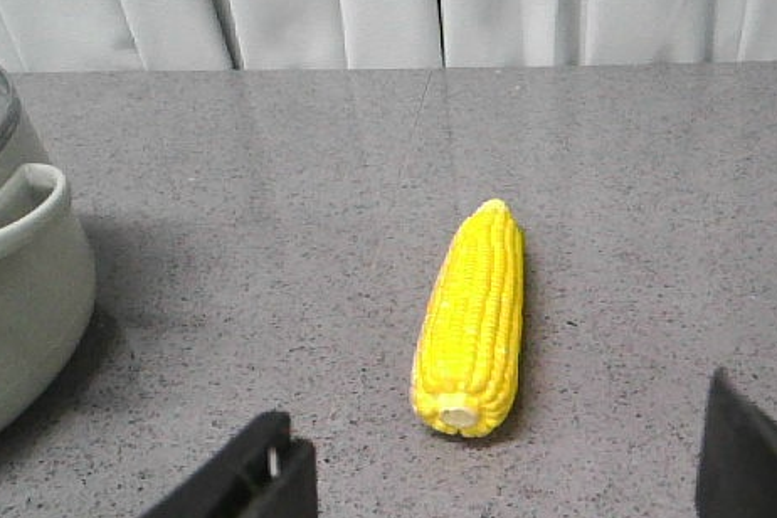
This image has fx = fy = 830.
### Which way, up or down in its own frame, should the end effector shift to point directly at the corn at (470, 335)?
down

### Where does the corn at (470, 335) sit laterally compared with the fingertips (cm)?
1.2 left

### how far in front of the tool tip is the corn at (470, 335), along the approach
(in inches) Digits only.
10.1

